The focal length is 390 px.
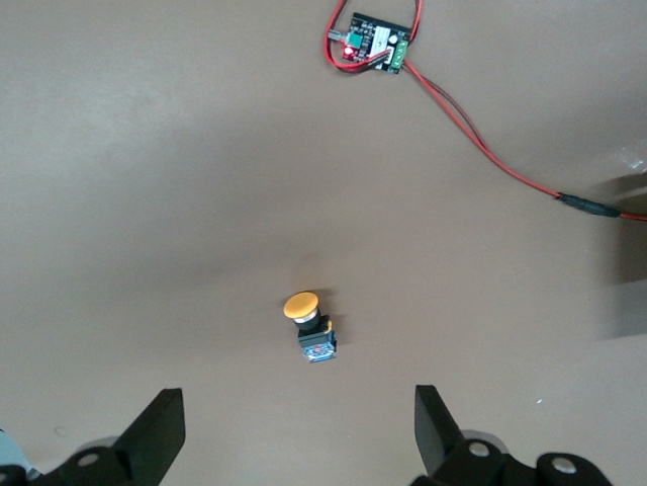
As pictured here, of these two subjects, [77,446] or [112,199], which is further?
[77,446]

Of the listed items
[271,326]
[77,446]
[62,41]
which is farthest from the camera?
[77,446]

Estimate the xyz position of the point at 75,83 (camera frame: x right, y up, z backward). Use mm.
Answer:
(-231, 151, -357)

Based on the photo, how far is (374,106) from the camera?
34.4cm

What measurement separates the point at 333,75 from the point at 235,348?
13.05 inches

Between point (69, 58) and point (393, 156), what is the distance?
30.5cm

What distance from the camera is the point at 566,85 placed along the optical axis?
0.32m

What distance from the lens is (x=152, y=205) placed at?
40.5 centimetres

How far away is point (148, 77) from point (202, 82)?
50 mm

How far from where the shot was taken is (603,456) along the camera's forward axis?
510mm

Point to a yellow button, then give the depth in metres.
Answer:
(308, 326), 0.423 metres

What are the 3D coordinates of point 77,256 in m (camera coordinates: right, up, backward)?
(-0.283, -0.011, -0.441)

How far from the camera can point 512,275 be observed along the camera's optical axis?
0.41 metres

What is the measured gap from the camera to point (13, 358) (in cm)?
52.3

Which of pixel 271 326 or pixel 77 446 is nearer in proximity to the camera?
pixel 271 326

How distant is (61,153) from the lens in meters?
0.39

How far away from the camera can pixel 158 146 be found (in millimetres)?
377

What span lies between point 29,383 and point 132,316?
219mm
